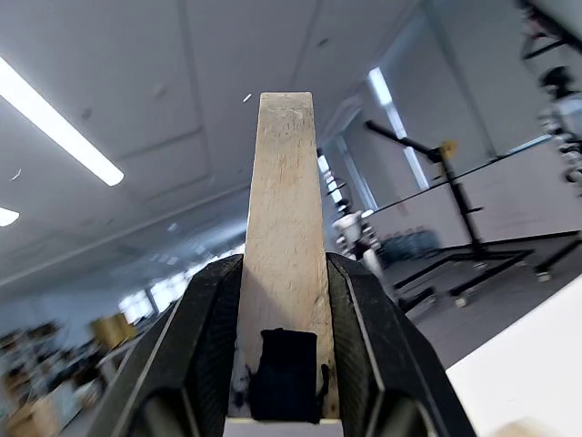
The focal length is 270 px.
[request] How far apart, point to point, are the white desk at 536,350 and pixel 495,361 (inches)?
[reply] 2.6 inches
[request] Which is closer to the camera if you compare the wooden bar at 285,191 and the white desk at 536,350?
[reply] the wooden bar
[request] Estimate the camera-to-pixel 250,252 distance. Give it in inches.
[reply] 3.6 inches
